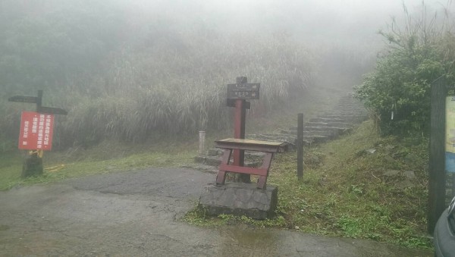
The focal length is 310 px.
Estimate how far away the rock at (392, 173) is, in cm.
511.3
